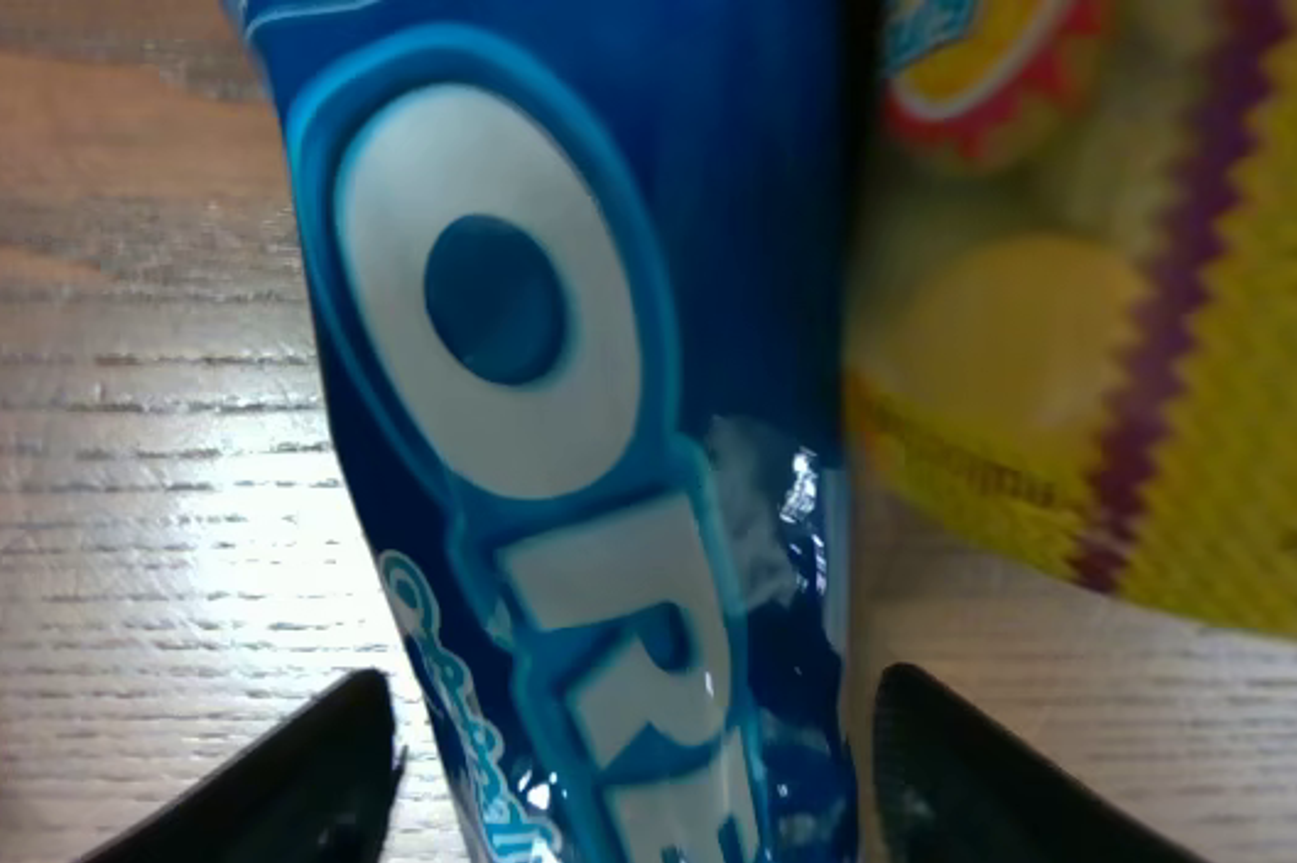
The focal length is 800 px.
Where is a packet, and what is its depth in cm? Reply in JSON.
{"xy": [1133, 307], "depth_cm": 4.4}
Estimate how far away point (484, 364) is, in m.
0.065
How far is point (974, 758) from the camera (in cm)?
6.6
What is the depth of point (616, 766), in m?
0.080
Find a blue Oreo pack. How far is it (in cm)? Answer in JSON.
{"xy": [567, 155], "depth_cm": 5.9}
